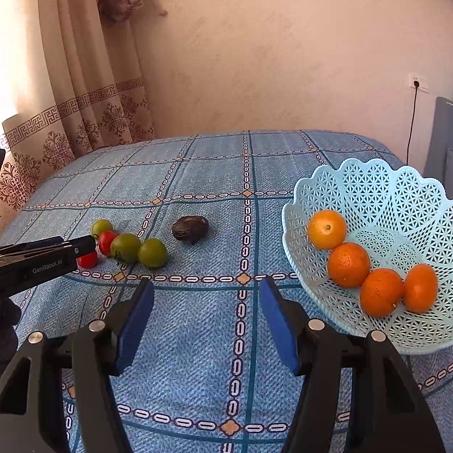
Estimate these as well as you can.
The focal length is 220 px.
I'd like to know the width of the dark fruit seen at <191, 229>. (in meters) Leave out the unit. 0.04
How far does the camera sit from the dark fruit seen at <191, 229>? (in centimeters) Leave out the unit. 22
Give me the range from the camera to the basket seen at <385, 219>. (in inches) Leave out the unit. 8
